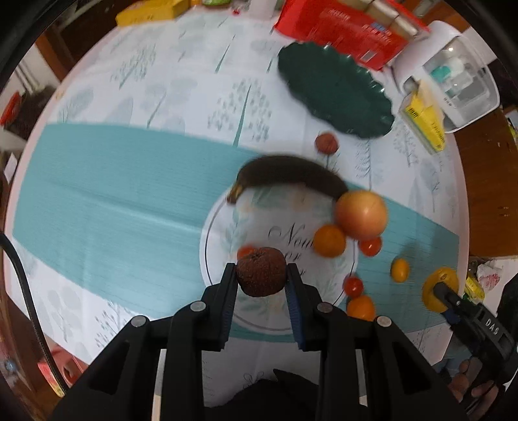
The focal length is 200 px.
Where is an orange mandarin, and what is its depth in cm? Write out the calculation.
Pixel: (330, 240)
Edge pixels: (329, 223), (329, 257)
Span in the image = 257 − 223 = 34 px
True span ≈ 3.9 cm
Distance = focal length × true span / span in the image = 200 × 3.9 / 34 = 22.9 cm
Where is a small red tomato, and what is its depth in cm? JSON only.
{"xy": [352, 286], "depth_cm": 22.0}
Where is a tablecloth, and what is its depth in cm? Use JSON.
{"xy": [107, 207], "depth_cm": 19.7}
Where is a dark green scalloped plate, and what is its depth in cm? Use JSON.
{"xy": [333, 94], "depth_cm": 27.6}
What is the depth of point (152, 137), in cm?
21.8
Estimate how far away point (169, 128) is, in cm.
22.4
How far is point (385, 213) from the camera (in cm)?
19.0
